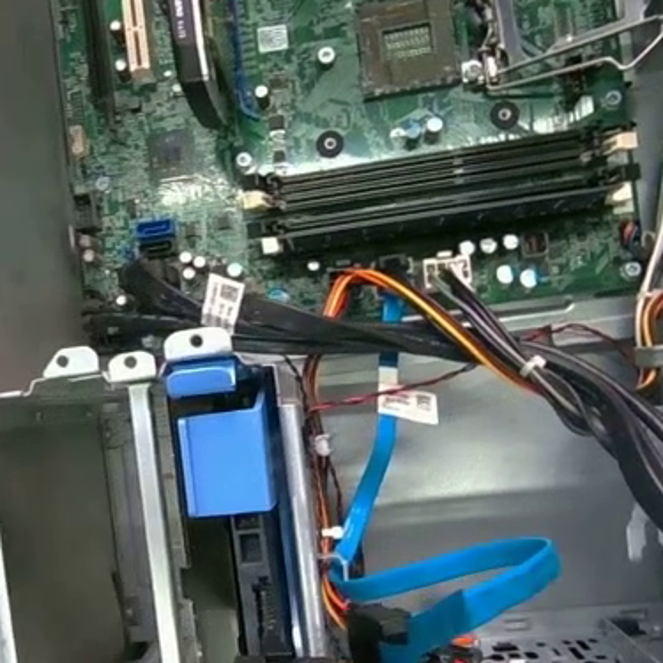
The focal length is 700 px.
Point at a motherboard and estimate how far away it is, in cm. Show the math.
Pixel: (273, 138)
Edge pixels: (69, 148), (633, 148)
Apparent size = 633 - 69 = 564 px
Real size ≈ 24.1 cm
Depth = focal length * real size / apparent size = 700 * 24.1 / 564 = 29.9 cm
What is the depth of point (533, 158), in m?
0.29
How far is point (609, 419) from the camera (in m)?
0.23
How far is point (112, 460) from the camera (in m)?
0.34
